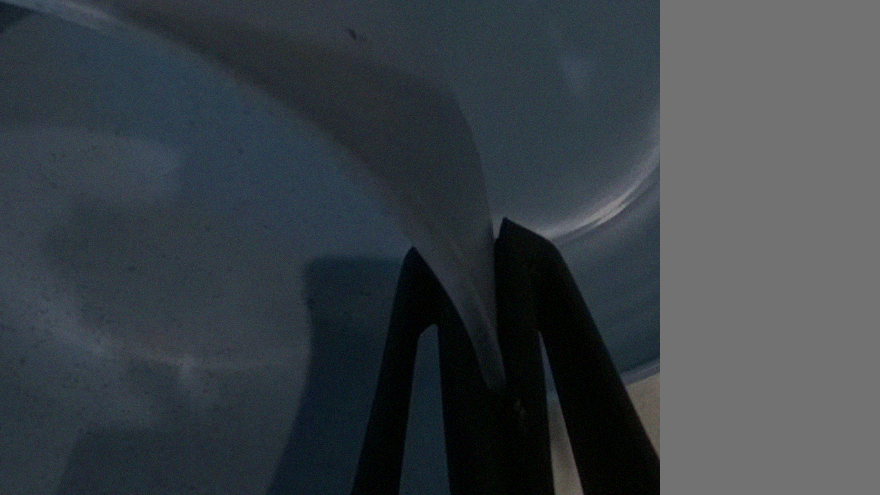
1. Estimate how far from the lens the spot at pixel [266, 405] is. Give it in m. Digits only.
0.184
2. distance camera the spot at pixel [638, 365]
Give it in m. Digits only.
0.197
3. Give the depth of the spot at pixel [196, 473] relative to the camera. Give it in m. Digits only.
0.178
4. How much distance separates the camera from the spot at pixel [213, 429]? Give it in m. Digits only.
0.183
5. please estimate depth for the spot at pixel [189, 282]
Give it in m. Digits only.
0.185
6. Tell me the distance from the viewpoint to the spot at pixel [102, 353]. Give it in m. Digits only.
0.186
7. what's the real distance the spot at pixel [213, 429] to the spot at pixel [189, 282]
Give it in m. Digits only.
0.032
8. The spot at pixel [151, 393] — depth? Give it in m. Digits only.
0.186
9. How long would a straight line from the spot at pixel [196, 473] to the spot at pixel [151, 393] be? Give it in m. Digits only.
0.021
